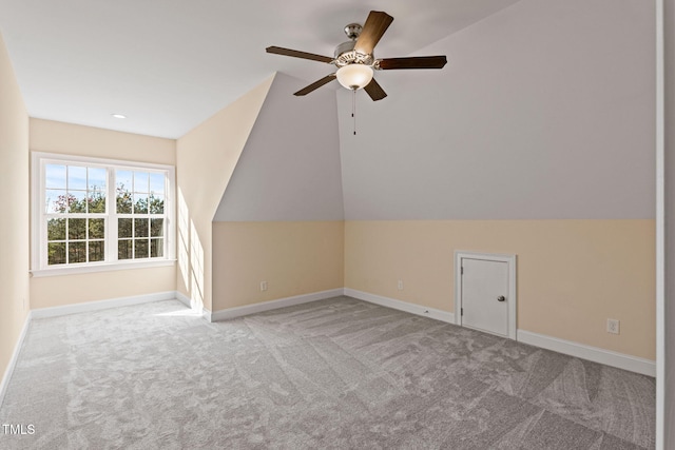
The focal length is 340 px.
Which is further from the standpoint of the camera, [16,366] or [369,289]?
[369,289]

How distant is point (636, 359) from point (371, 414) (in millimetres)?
2325

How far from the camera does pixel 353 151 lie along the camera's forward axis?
4215 millimetres

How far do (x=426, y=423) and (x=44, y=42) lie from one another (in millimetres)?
3903

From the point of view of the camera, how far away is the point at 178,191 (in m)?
5.36

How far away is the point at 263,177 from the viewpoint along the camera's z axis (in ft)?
13.5

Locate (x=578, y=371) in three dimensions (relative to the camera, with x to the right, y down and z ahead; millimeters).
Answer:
(2001, 1217, 2791)

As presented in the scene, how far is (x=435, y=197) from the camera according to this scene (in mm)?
3973

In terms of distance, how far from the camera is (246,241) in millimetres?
4516

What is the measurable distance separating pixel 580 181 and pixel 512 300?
1.39m

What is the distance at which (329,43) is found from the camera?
2684 mm

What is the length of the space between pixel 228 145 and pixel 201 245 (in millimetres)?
1414

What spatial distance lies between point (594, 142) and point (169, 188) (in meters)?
5.46

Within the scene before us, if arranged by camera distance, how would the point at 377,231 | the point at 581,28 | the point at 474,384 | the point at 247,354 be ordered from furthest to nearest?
the point at 377,231 > the point at 247,354 > the point at 474,384 > the point at 581,28

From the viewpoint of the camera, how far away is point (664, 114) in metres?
0.44

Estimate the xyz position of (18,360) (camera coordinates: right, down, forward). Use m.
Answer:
(-2.88, 1.23, 3.03)

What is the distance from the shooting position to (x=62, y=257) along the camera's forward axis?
4570mm

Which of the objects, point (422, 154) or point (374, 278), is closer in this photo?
point (422, 154)

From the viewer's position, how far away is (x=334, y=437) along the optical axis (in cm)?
199

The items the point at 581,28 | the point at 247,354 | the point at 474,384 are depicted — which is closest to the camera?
the point at 581,28

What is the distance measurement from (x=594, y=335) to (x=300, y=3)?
363cm

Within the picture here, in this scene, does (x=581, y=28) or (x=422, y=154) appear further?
(x=422, y=154)

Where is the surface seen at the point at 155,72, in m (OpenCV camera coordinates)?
(-1.66, -1.40, 3.07)
